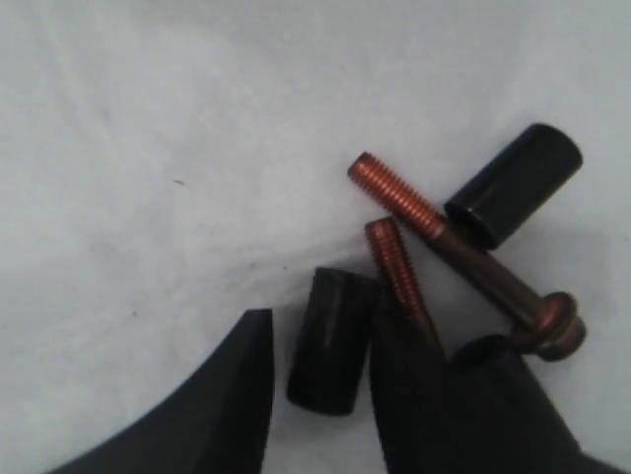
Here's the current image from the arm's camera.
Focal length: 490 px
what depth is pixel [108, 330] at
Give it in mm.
126
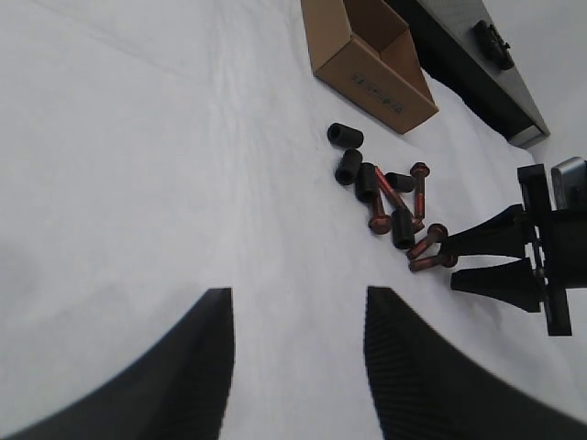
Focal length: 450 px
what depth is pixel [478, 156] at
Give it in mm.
709
